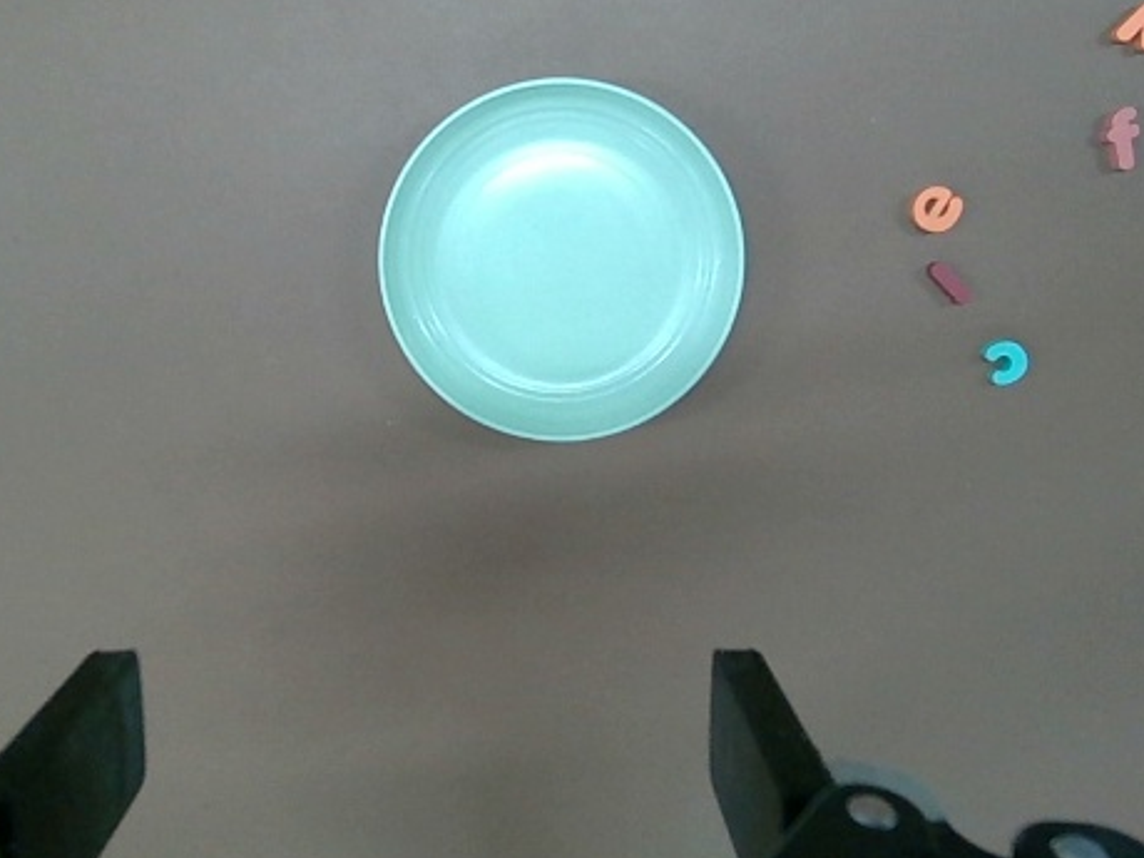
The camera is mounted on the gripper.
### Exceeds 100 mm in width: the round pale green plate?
Yes

